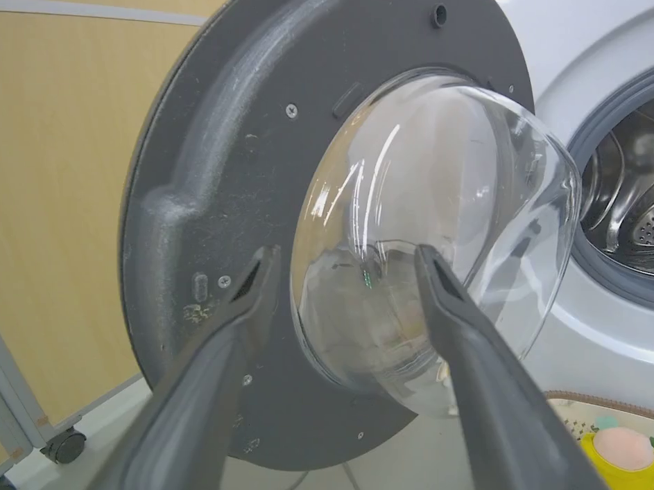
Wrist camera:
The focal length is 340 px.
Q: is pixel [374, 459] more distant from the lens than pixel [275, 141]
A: Yep
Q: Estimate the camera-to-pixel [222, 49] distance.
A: 189 millimeters
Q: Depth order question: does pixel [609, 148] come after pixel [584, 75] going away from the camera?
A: Yep
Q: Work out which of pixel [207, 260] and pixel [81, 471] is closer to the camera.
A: Pixel [207, 260]
